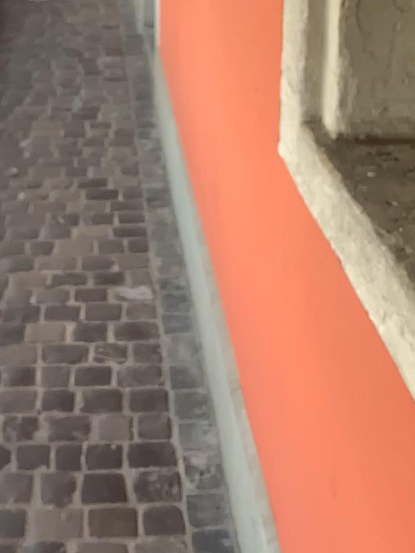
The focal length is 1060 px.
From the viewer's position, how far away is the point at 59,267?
3.04 meters

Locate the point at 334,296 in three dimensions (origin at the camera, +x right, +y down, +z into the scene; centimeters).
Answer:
(15, 2, 126)

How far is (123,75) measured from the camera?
4562 millimetres

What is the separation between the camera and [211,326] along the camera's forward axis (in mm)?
2806

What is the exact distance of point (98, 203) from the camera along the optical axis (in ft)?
11.2

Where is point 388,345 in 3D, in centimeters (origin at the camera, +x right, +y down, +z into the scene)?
(17, 6, 106)

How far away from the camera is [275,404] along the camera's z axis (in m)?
1.74

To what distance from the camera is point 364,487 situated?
45.9 inches

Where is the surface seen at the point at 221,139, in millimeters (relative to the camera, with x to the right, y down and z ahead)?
(27, -250, 1940)

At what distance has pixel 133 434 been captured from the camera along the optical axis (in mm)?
2392

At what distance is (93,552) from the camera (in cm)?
208

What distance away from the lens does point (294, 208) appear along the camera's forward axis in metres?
1.46
